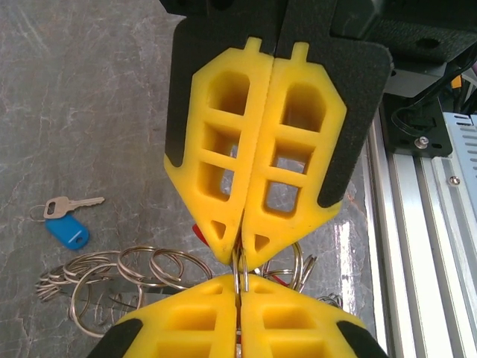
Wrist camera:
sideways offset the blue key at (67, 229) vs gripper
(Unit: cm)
Looks like 15.4 cm to the left.
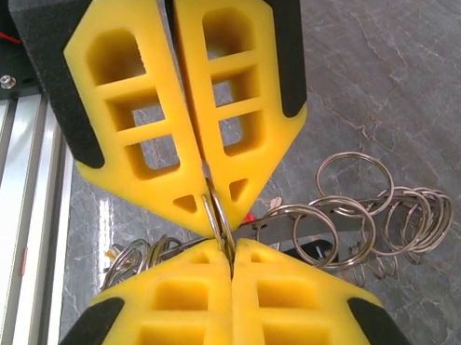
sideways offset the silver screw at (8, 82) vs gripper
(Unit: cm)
Looks like 21.1 cm to the left.
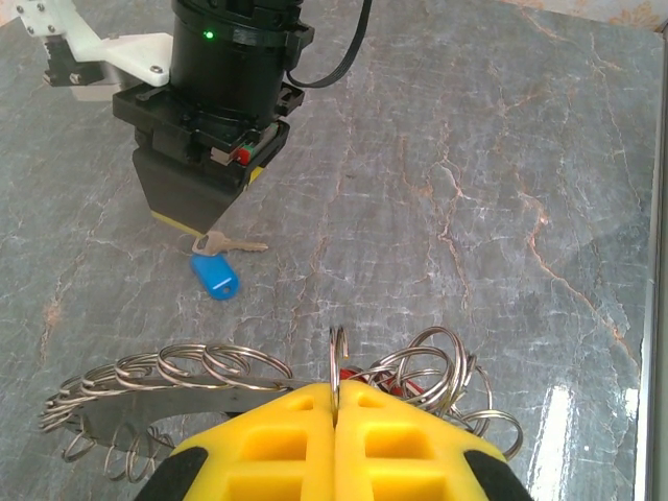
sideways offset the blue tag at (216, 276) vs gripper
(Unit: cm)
Looks like 8.1 cm to the left.
